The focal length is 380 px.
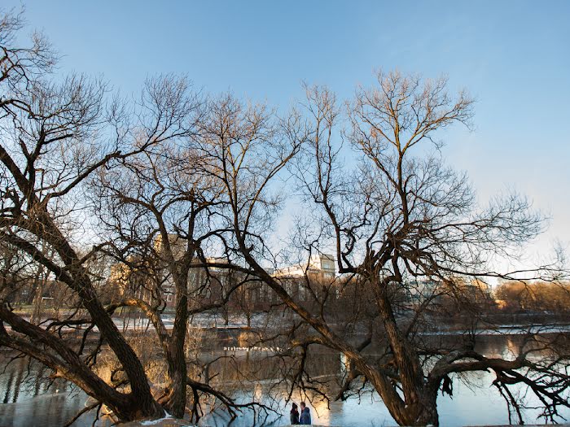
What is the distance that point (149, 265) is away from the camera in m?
7.54

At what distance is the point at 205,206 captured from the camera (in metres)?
8.96

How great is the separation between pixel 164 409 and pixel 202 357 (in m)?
23.1

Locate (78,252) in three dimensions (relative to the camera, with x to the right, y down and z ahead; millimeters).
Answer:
(-4145, 788, 7527)

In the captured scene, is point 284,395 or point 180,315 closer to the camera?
point 180,315

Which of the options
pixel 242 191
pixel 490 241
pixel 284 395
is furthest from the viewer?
pixel 284 395

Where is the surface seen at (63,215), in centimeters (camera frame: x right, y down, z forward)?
(-339, 4, 575)

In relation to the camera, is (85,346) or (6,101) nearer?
(6,101)

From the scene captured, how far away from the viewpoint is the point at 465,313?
361 inches

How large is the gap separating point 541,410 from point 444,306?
1039 cm

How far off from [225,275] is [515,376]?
7.23 meters

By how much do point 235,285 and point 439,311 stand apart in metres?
5.16

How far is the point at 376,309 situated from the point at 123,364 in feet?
21.8

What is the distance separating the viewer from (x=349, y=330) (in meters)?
10.7

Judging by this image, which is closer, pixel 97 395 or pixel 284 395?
pixel 97 395

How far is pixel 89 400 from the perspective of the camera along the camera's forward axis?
19.3m

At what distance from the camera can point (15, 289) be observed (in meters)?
6.54

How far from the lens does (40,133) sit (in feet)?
21.3

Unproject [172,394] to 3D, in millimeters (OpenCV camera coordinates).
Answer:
(-2338, 3769, 7788)

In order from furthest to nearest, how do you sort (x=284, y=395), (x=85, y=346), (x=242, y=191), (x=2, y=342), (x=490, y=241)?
(x=85, y=346) → (x=284, y=395) → (x=242, y=191) → (x=490, y=241) → (x=2, y=342)

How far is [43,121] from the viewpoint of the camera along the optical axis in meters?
6.55

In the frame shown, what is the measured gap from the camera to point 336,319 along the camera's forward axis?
12.9 metres

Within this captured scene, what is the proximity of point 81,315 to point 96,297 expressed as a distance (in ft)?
14.2
